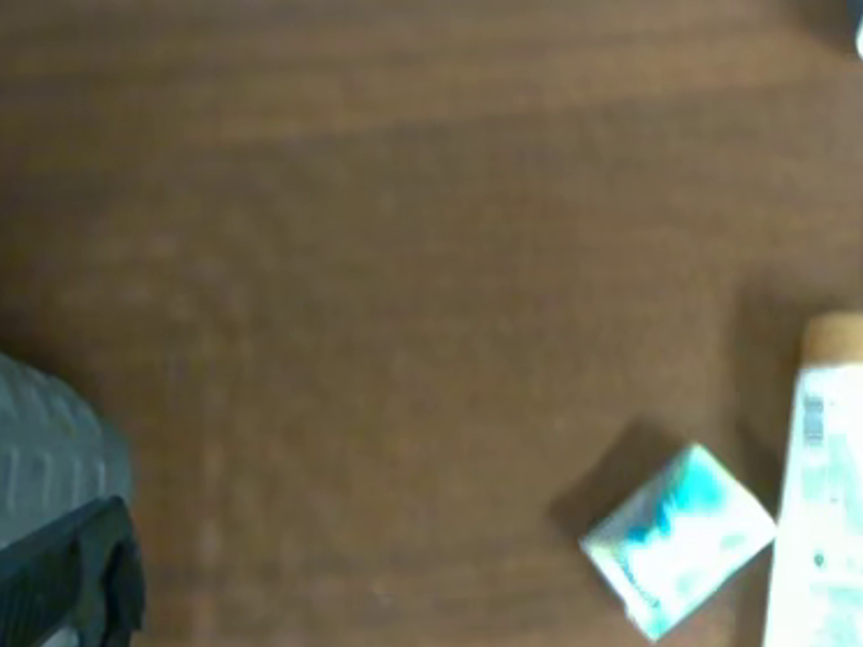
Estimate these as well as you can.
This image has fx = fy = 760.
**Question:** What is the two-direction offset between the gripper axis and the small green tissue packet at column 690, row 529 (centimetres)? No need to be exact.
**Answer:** Go 8 cm right and 18 cm down.

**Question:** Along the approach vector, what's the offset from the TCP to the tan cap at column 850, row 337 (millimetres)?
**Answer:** That'd be 229 mm.

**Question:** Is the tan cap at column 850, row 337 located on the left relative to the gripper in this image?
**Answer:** no

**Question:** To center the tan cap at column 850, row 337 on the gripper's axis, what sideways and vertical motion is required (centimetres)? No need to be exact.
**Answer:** You'd move 16 cm right and 11 cm down.

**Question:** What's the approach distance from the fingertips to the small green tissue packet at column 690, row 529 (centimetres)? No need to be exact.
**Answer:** Roughly 18 cm.

